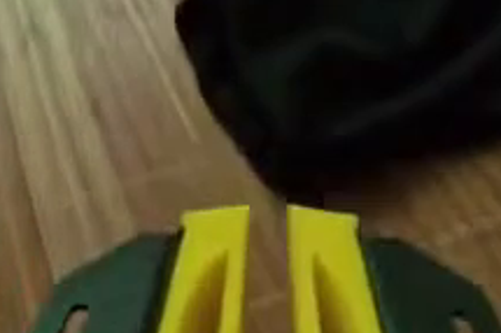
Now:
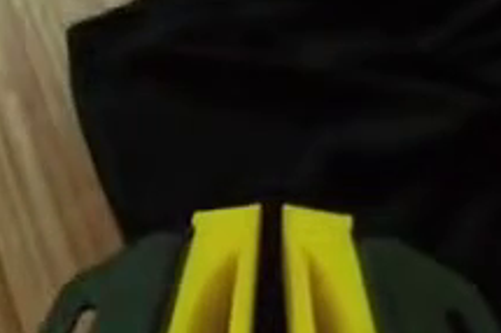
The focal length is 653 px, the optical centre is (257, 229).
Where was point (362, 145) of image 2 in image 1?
[412, 33]
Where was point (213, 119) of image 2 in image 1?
[253, 5]
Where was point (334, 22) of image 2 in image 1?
out of view
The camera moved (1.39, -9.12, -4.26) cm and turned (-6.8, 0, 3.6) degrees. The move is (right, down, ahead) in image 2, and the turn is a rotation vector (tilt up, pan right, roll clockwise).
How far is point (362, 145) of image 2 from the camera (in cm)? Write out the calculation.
In image 1: (412, 33)
Lens distortion: too large to triangulate
Estimated depth ≈ 33.3 cm
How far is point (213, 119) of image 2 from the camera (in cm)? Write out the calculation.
In image 1: (253, 5)
Lens distortion: too large to triangulate
Estimated depth ≈ 34.7 cm
